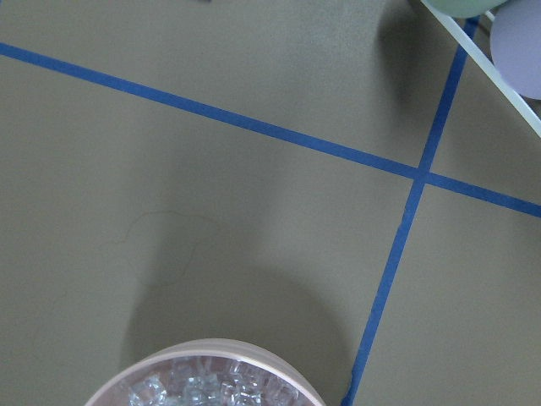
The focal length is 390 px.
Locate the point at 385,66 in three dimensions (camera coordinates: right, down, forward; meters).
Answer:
(0.095, -0.114, 0.328)

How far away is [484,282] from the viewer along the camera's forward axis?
0.33 meters

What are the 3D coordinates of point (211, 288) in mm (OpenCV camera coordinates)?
(-52, 75, 342)

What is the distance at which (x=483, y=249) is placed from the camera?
0.33 meters

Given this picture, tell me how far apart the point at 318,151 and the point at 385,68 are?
9.0 centimetres

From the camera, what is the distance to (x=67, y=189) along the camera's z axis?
0.34 metres

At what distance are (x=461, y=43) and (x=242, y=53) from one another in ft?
0.60

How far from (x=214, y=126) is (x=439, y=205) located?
0.20m

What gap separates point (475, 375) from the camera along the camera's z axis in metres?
0.34

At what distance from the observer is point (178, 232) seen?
13.43 inches

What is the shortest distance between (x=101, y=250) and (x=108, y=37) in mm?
185

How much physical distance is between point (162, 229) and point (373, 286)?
0.620 feet

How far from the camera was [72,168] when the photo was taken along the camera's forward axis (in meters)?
0.34

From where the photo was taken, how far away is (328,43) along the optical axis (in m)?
0.33

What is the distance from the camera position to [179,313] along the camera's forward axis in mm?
344

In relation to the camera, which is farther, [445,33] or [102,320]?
[102,320]

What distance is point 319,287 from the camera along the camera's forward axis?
0.34 meters

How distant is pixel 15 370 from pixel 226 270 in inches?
8.45

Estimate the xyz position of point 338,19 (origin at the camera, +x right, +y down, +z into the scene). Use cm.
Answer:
(5.6, -15.3, 32.8)
